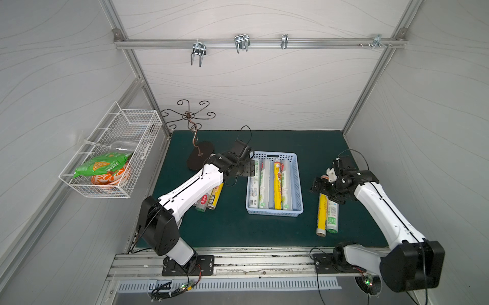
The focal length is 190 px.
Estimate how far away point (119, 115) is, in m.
0.760
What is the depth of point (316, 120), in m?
1.205
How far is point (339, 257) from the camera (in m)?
0.670
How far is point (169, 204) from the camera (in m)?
0.448
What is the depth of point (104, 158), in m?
0.586
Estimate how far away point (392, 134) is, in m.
0.868
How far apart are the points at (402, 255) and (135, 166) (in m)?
0.772
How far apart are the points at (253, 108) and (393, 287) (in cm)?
96.3
